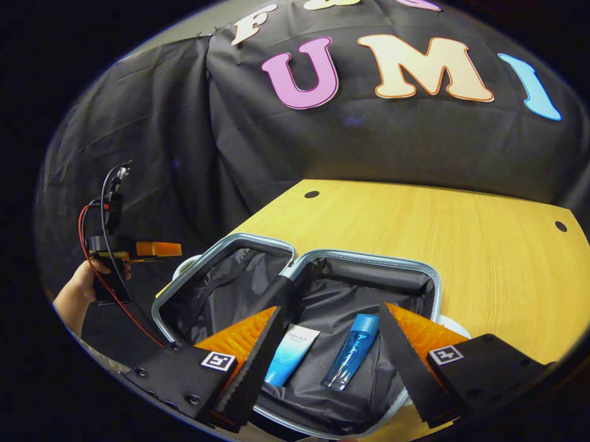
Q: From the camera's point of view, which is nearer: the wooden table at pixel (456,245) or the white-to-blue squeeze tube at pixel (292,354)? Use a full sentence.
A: Looking at the wooden table at pixel (456,245) and the white-to-blue squeeze tube at pixel (292,354), what sits nearer the lens is the white-to-blue squeeze tube.
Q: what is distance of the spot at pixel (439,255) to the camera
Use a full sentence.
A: Relative to the camera, the spot at pixel (439,255) sits at a depth of 0.303 meters.
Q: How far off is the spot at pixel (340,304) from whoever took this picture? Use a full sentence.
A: The depth at the spot at pixel (340,304) is 0.292 meters.
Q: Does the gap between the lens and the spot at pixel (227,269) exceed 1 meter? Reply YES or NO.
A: NO
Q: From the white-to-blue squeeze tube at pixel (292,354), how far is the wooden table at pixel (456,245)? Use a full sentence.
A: The Euclidean distance from the white-to-blue squeeze tube at pixel (292,354) to the wooden table at pixel (456,245) measures 0.387 meters.
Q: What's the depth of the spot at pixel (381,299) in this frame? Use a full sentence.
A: The z-distance from the camera to the spot at pixel (381,299) is 0.272 meters.
